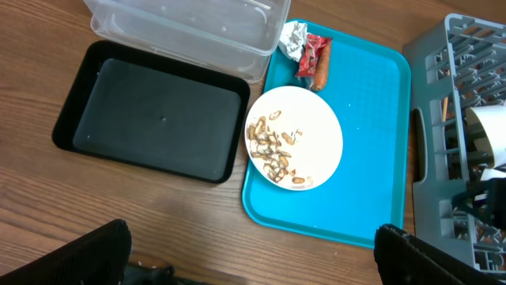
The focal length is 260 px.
To centre the white cup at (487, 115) in a zoomed-in view, which direction should the image itself be dragged, right or left?
(A) right
(B) left
-> B
Suppose the planner mirrors the frame horizontally. Which side, left or right, holds the white cup?
(A) left
(B) right
-> A
If fog creeps into the image from the top edge, which of the white cup or the red wrapper is swallowed first?
(A) the white cup
(B) the red wrapper
-> B
